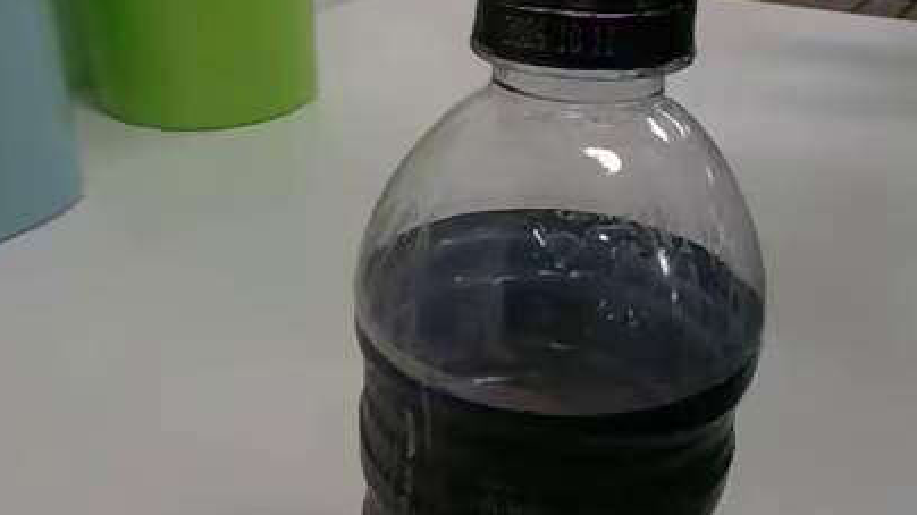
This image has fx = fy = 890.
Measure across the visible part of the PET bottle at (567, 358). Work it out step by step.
True size ≈ 6.3 cm
Endpoints: (364, 358), (756, 358)
Apparent size = 756 - 364 = 392 px
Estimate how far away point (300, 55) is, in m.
0.581
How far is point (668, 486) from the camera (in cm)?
14.1
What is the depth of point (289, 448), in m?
0.304
